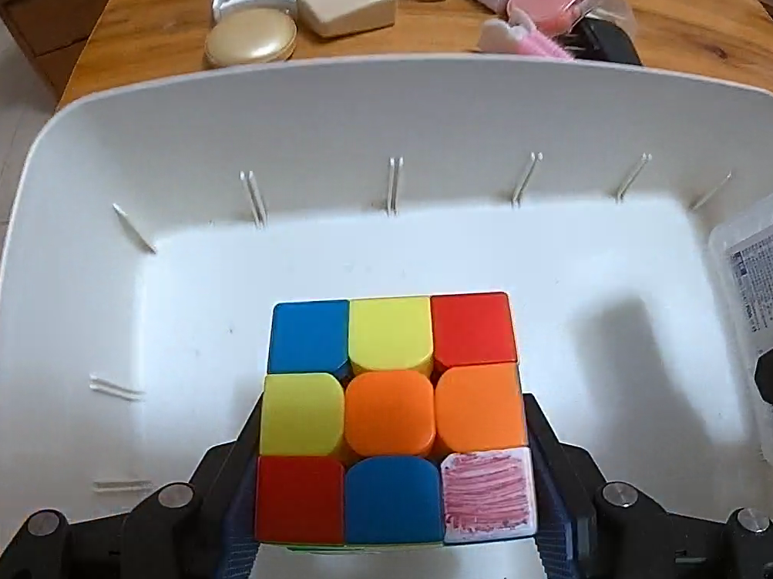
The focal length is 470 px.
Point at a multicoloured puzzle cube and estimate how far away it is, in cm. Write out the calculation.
Position in the image: (394, 413)
Edge pixels: (260, 429), (523, 415)
Span in pixels = √((523 − 260)² + (429 − 415)²) = 263 px
Real span ≈ 5.2 cm
Depth = focal length × real span / span in pixels = 470 × 5.2 / 263 = 9.3 cm
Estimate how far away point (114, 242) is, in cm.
17.1
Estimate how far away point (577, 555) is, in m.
0.065
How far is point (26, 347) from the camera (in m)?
0.109
